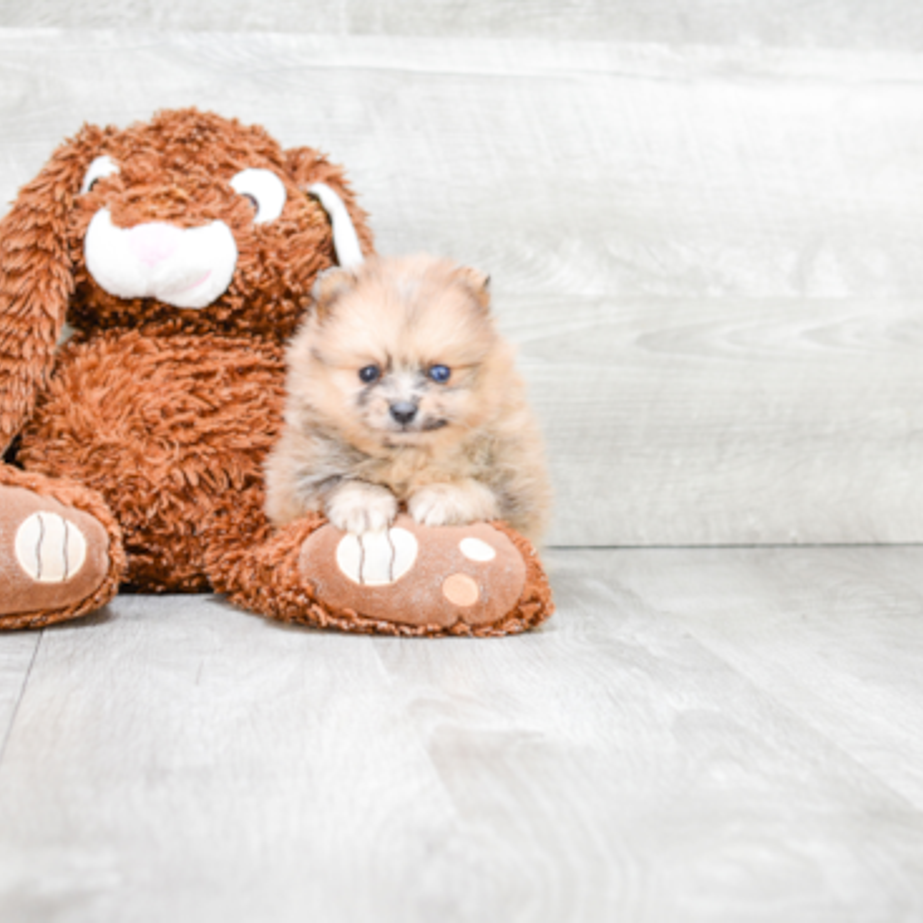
Q: More than 20 cm wide: is that true of the pomeranian puppy?
A: nope
Q: Roughly how far is the pomeranian puppy at pixel (406, 406) from the plush stuffed animal at pixel (157, 408) in the actual scene? In cm, please. Number only.
A: 16.2
Q: depth of the pomeranian puppy
In cm, please. Number only.
A: 92.5
